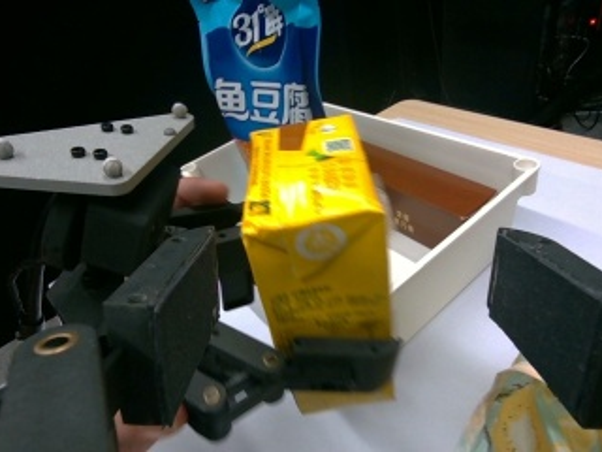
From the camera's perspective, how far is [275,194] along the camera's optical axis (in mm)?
129

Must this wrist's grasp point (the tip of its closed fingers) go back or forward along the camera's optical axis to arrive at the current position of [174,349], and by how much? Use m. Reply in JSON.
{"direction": "back", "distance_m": 0.040}

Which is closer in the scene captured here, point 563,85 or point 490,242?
point 490,242

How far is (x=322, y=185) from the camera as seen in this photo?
12.9cm

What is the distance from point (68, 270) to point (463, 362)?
9.87 inches

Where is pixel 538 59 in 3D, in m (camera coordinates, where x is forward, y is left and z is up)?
(1.434, -0.861, 0.603)

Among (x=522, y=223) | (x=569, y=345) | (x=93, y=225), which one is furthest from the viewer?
(x=522, y=223)

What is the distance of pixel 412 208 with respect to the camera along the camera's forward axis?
1.182 feet

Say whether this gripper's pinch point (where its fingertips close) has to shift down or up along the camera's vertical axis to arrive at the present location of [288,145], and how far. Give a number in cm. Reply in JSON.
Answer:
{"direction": "up", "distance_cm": 3.7}

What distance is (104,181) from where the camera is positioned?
12.7 centimetres

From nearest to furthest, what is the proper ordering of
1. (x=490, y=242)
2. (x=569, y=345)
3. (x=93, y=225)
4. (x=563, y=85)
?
(x=569, y=345)
(x=93, y=225)
(x=490, y=242)
(x=563, y=85)

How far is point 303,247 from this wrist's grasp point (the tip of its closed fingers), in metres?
0.01

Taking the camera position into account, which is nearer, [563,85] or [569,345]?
[569,345]

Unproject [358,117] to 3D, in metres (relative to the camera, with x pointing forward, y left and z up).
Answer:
(0.452, -0.064, 0.120)

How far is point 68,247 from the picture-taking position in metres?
0.14

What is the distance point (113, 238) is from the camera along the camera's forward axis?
13.8cm

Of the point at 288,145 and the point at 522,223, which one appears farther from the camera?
the point at 522,223

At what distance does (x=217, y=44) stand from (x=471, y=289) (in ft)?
1.02

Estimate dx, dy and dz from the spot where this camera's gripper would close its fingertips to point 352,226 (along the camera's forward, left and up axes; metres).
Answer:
(0.005, -0.002, 0.006)

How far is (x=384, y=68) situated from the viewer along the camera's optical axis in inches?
62.26

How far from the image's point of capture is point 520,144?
500mm

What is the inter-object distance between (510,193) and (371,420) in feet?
0.61

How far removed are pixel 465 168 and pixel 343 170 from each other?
0.27 metres

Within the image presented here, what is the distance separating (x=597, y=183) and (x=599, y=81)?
5.798ft

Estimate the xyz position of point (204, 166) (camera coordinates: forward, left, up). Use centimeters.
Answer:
(44.7, 10.5, 6.4)

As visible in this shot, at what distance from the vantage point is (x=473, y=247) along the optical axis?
29.6 centimetres

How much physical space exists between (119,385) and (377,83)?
1.71 meters
